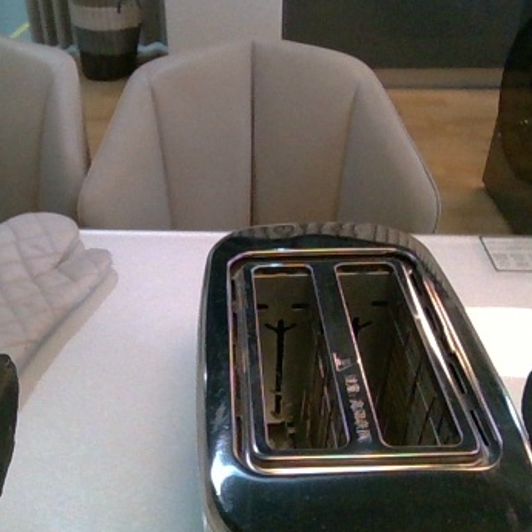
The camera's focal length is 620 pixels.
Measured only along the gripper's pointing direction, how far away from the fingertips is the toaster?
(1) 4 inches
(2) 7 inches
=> (1)
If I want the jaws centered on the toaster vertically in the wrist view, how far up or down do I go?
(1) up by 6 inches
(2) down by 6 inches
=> (2)
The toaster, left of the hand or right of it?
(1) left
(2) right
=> (2)
